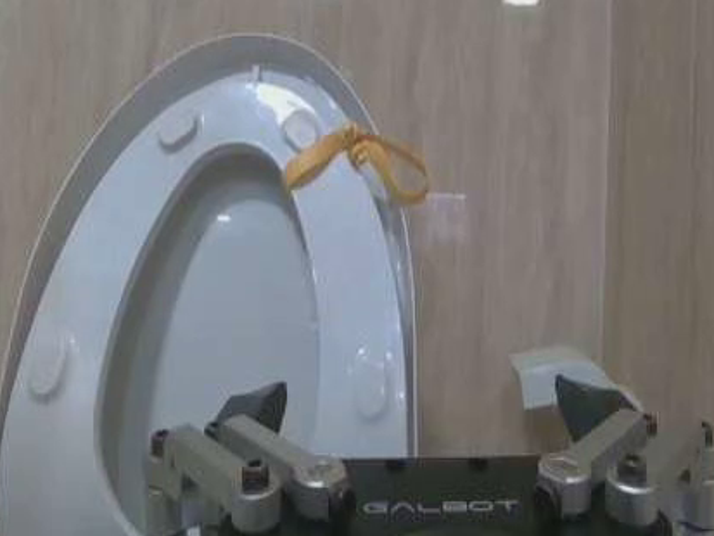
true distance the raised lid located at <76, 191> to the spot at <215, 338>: 183 millimeters.
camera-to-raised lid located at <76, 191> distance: 601 millimeters.
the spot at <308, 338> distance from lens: 594 millimeters.
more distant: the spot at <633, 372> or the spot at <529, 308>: The spot at <529, 308>.
